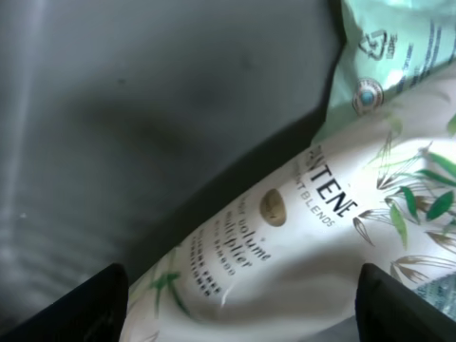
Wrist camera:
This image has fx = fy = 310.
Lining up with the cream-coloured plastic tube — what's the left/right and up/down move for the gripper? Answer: 5.2cm to the right and 2.6cm up in the tool frame.
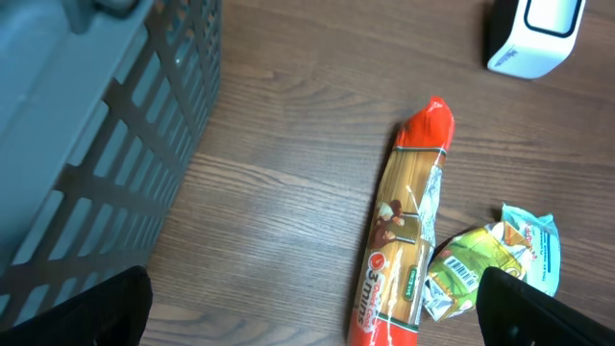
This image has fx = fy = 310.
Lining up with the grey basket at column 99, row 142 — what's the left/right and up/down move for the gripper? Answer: 8.6cm to the left and 2.8cm up in the tool frame.
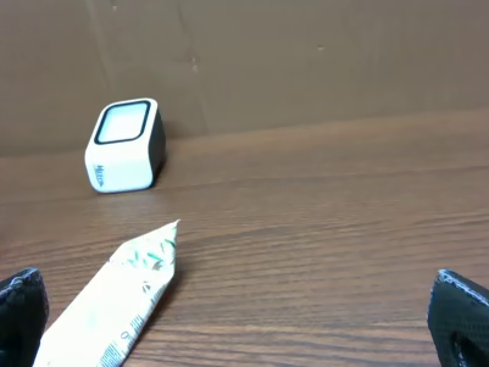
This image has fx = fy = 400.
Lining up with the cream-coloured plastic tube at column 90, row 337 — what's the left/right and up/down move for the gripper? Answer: 10.4cm to the left and 16.8cm down in the tool frame.
